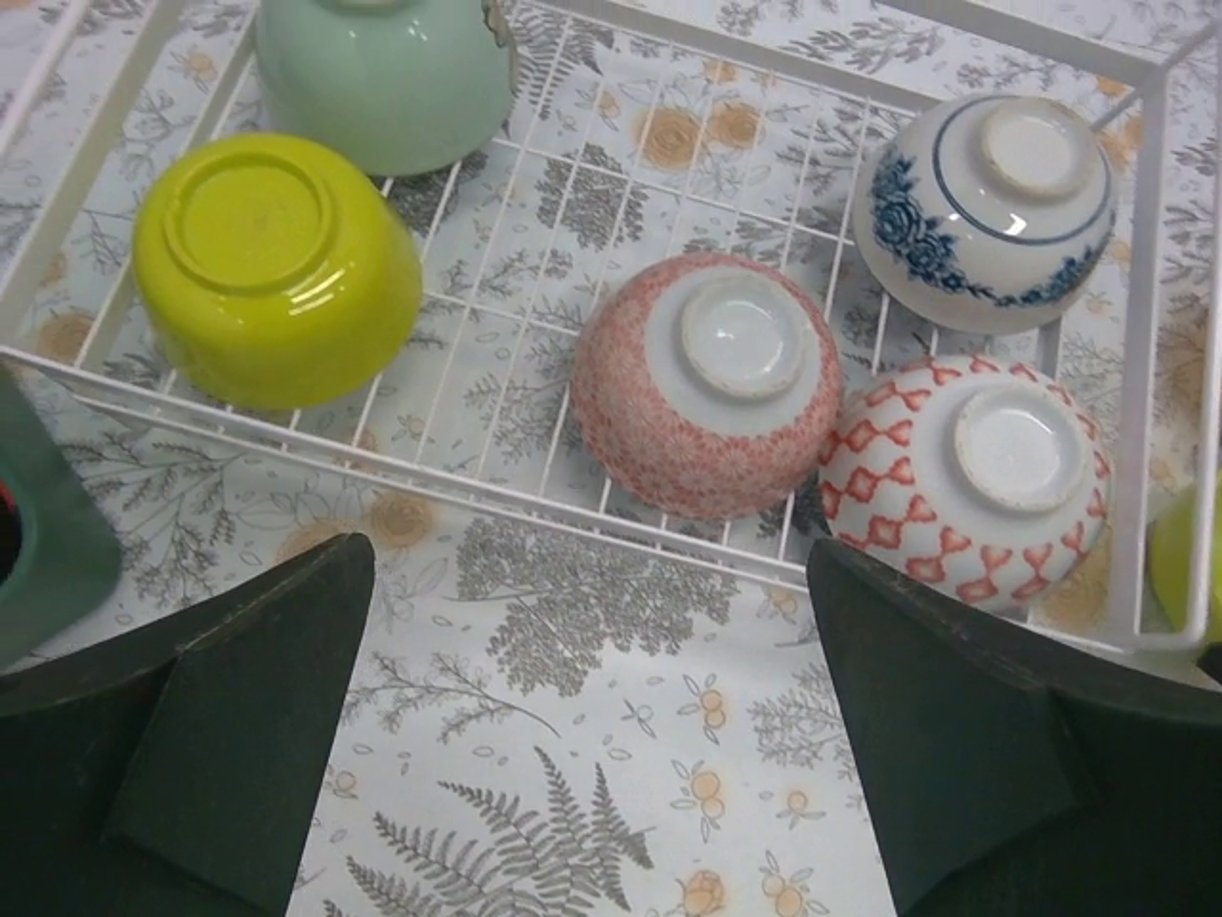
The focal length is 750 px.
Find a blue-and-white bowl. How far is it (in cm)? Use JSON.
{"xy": [986, 205], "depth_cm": 30.9}
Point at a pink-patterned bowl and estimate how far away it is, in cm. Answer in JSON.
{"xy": [707, 367], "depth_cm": 27.0}
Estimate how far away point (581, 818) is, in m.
0.32
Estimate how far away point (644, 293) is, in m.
0.29
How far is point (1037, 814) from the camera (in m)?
0.07
